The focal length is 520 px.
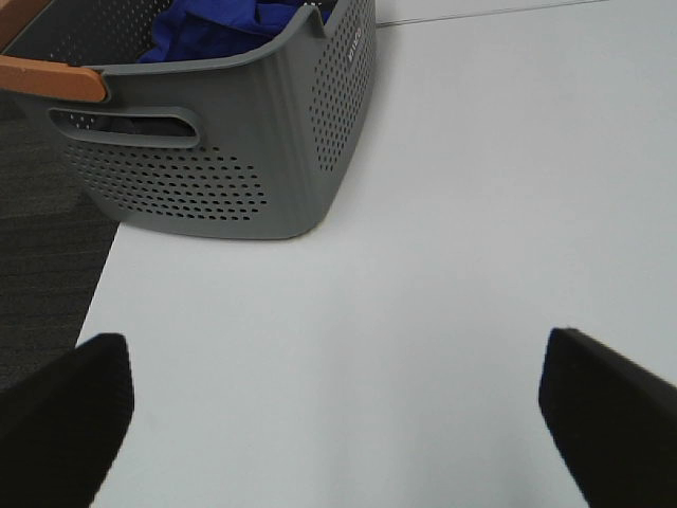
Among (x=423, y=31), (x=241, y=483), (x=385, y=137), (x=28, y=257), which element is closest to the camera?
(x=241, y=483)

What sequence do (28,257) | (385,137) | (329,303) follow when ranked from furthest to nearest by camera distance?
1. (28,257)
2. (385,137)
3. (329,303)

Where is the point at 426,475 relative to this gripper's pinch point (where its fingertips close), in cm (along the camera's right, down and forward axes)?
(5.9, 12.7, 22.0)

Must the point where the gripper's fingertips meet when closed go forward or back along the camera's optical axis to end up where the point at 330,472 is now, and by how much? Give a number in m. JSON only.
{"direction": "forward", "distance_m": 0.229}

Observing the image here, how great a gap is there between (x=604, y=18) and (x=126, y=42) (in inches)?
21.96

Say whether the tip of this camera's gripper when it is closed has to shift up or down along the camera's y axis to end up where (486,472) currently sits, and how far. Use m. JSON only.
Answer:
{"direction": "down", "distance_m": 0.123}

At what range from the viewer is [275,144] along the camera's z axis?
38.7 centimetres

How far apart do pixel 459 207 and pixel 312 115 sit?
0.165m

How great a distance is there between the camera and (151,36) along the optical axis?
0.605m

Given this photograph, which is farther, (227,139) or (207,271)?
(207,271)

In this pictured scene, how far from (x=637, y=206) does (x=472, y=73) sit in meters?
0.244

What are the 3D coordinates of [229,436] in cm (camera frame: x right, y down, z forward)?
(-7.7, 14.7, 37.5)

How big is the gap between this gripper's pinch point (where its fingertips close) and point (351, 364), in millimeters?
285

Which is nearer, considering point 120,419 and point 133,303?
point 120,419

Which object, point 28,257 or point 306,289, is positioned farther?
point 28,257

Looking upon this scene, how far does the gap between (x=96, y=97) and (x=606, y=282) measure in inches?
15.62

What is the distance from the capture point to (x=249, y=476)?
35.5 centimetres

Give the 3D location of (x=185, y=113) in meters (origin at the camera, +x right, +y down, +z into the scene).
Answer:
(-0.102, -0.079, 0.355)

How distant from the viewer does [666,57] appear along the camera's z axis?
0.576 meters

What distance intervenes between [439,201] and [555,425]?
0.383 meters

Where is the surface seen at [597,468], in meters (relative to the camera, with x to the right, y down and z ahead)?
(0.050, 0.046, 0.101)

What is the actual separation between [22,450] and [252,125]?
30.6cm

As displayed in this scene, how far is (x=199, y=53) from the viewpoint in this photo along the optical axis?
541mm

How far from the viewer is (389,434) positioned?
36.0 centimetres

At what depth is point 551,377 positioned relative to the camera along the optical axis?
0.118 m

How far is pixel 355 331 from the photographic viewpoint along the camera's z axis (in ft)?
1.357

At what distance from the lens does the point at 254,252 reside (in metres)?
0.480
